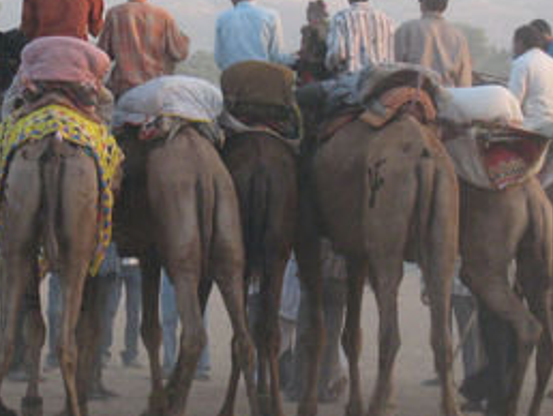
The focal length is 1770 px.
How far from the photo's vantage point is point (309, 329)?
1216cm

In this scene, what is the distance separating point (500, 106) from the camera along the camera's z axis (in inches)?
466

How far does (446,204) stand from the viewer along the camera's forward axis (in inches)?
442

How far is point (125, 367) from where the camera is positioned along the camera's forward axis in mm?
17474

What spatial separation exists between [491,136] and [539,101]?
214 centimetres

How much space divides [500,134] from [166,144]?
2.27 meters

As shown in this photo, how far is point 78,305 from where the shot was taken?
35.1ft

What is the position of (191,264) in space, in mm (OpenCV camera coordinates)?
(-526, 352, 11010)

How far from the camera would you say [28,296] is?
10905 mm

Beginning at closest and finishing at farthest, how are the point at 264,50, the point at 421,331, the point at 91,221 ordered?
the point at 91,221 → the point at 264,50 → the point at 421,331

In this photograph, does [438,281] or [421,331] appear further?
[421,331]

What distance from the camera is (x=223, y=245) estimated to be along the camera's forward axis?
11.1 m

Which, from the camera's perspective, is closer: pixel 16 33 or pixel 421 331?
pixel 16 33

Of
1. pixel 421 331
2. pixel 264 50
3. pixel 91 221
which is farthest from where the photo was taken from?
pixel 421 331

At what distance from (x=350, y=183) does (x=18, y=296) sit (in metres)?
2.39

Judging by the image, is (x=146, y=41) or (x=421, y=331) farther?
(x=421, y=331)

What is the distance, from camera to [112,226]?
1175 centimetres

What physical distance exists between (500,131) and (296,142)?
1347mm

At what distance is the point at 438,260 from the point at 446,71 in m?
2.13

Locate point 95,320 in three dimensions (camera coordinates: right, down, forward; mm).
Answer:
(-1244, 773, 12166)

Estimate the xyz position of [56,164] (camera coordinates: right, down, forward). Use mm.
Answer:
(-1317, -263, 10593)

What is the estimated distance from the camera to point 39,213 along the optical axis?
10.7 meters

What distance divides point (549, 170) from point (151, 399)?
3610mm
